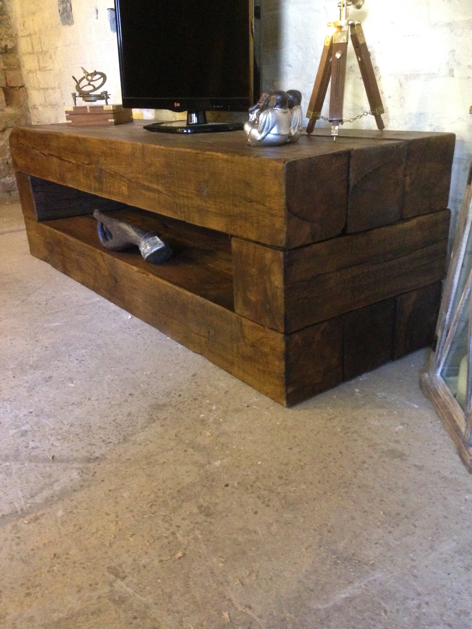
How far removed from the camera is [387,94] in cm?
171

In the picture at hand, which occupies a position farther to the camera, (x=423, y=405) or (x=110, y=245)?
(x=110, y=245)

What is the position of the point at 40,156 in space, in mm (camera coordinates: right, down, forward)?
(-795, -642, 2254)

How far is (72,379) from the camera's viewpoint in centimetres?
155

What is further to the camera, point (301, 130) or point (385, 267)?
point (301, 130)

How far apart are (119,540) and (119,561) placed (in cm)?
5

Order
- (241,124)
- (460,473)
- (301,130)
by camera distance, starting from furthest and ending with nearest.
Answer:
(241,124), (301,130), (460,473)

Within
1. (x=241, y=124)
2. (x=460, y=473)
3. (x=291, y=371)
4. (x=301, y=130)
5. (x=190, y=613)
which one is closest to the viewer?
(x=190, y=613)

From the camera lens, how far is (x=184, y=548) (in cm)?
95

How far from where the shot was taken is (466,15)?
1450 millimetres

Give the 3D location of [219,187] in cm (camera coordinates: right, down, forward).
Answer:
(-4, -30, 132)

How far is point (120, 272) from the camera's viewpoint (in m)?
1.92

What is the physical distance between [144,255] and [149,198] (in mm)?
294

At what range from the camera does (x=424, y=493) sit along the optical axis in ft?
3.46

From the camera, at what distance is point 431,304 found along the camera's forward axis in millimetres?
1577

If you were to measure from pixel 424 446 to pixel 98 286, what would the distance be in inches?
54.5

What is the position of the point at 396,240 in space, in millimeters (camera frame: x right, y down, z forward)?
(406, -187, 1402)

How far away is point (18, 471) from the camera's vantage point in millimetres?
1169

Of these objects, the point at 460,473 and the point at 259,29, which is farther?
the point at 259,29

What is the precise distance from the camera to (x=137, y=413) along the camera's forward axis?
1.37 m

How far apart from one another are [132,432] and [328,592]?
1.98 ft

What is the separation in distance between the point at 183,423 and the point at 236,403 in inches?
5.8

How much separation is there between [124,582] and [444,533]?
545 millimetres
